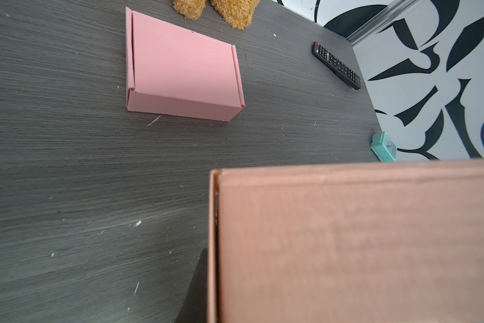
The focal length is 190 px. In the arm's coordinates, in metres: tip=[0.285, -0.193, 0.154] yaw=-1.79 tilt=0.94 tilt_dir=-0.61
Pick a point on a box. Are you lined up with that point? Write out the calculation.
Box: at (352, 245)
Going straight down, the gripper lands at: (153, 246)
Gap right in the image ≈ 0.008 m
Gap up in the image ≈ 0.009 m
Image right, in the arm's axes = (cos(yaw), sin(yaw)) = (cos(-1.79), sin(-1.79)) = (-0.217, -0.976)
Image up, in the arm's axes = (-sin(yaw), cos(yaw)) = (0.976, -0.217)
Move = gap right * image right + gap up * image up = 0.008 * (-0.217, -0.976) + 0.009 * (0.976, -0.217) = (0.007, -0.010) m
Target = tip + move = (0.285, -0.193) + (0.007, -0.010) = (0.292, -0.203) m
Distance to move = sqrt(0.007^2 + (-0.010)^2) = 0.012 m
Lined up (within 0.02 m)? 0.012 < 0.02, so yes
